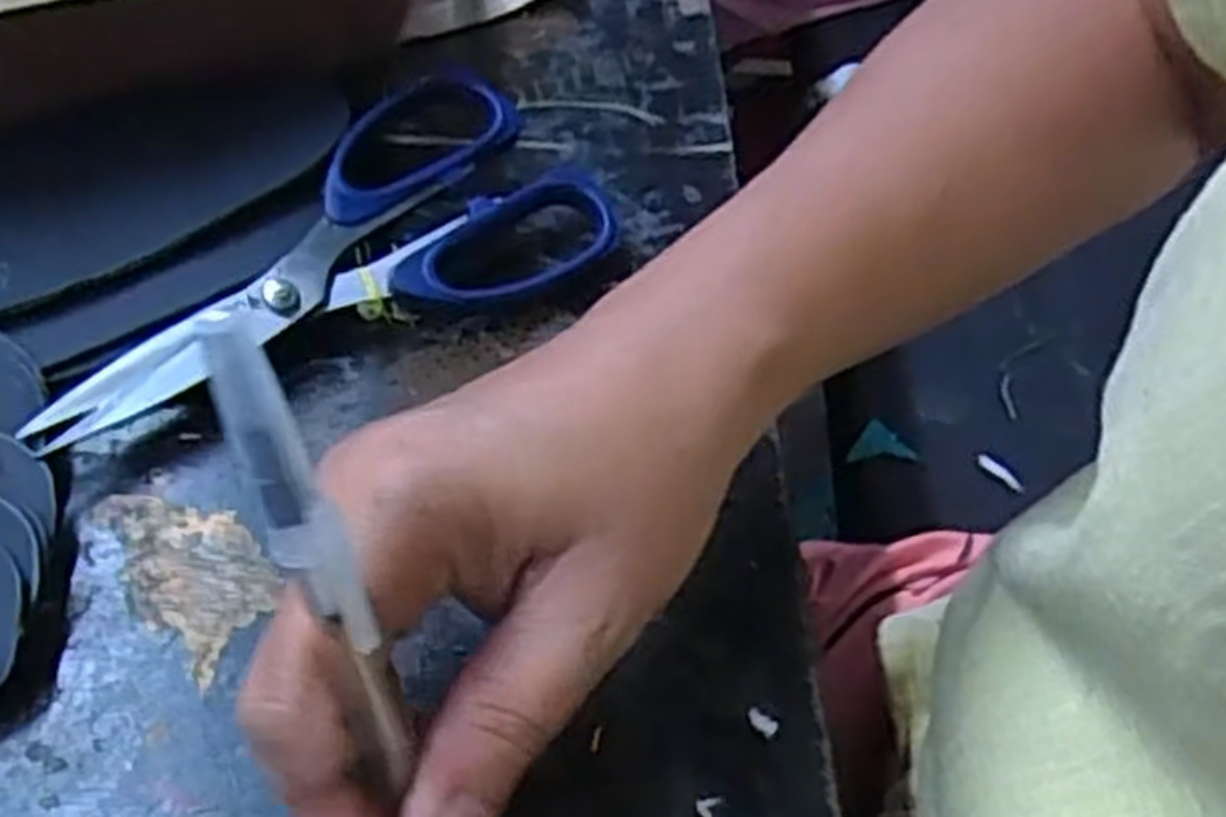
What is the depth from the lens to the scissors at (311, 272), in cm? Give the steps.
Opposite edges: (27, 423), (620, 238)
Real size parallel to the image plane ≈ 19.1 cm
Apparent size = √((620 - 27)² + (423 - 238)²) = 621 px
Focal length ≈ 1180 px
Depth = focal length · real size / apparent size = 1180 · 19.1 / 621 = 36.3 cm
